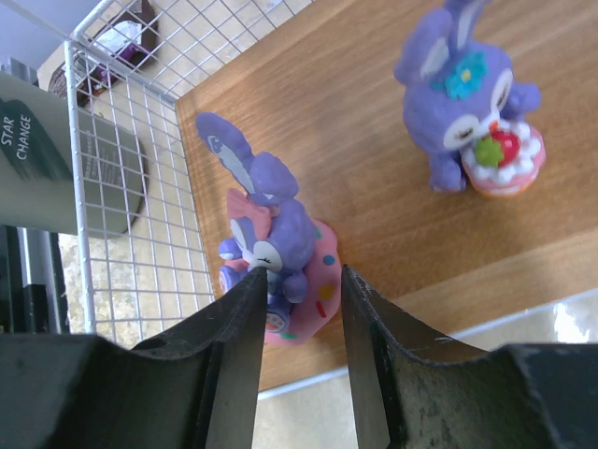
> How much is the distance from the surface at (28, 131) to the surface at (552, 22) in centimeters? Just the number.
25.7
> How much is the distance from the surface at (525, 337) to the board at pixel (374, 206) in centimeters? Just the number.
8.1
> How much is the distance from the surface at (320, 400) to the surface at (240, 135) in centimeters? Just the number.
13.0
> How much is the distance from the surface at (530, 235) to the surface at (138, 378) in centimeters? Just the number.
14.3
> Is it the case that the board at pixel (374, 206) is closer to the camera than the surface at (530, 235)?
Nope
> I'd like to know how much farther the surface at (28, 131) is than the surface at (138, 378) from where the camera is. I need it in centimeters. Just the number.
15.3
